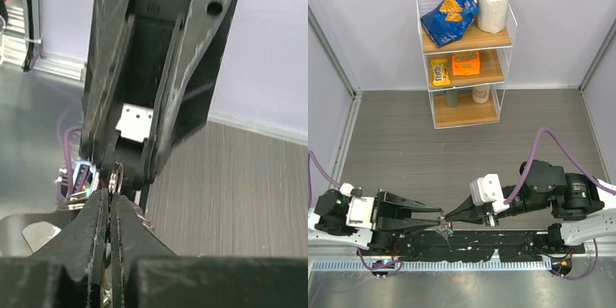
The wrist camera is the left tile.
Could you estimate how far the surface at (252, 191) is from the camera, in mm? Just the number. 696
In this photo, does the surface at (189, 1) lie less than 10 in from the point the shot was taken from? yes
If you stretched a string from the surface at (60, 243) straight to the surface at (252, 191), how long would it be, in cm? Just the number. 64.7
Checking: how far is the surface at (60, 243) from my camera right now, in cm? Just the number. 8.7
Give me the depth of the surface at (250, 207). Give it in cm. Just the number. 67.4
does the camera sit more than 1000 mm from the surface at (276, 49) no
